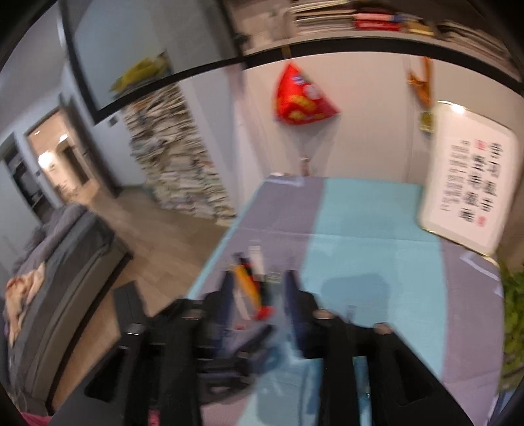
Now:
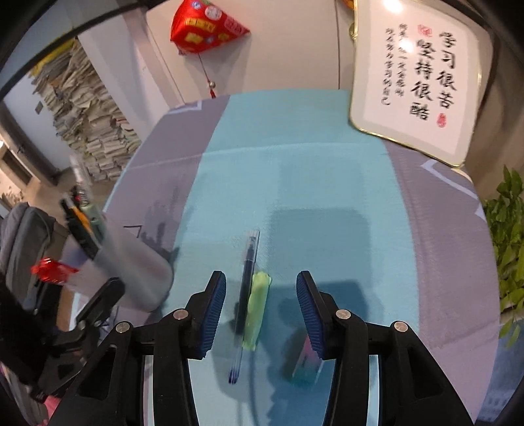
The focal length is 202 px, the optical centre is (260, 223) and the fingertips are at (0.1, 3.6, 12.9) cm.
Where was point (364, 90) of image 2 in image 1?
[431, 198]
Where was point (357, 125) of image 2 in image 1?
[422, 225]
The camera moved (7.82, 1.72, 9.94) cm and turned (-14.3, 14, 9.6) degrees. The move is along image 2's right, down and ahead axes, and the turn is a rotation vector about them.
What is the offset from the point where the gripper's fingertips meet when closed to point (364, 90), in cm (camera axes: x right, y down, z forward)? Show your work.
In image 1: (431, 198)
Lens distortion: too large to triangulate
Estimated depth ~ 20.0 cm
Right of the camera ~ 13.8 cm
Down from the camera ~ -17.8 cm
From the fingertips = (right, down, depth) - fingertips = (13.8, -17.8, 20.0) - (0.1, 3.6, 12.9) = (13.7, -21.4, 7.1) cm
Between the fingers? no
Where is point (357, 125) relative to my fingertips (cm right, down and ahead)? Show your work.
In image 1: (422, 225)
Lens distortion: too large to triangulate
Estimated depth ~ 23.3 cm
Right of the camera ~ 13.5 cm
Down from the camera ~ -13.7 cm
From the fingertips = (right, down, depth) - fingertips = (13.5, -13.7, 23.3) - (0.1, 3.6, 12.9) = (13.4, -17.3, 10.4) cm
Between the fingers? no
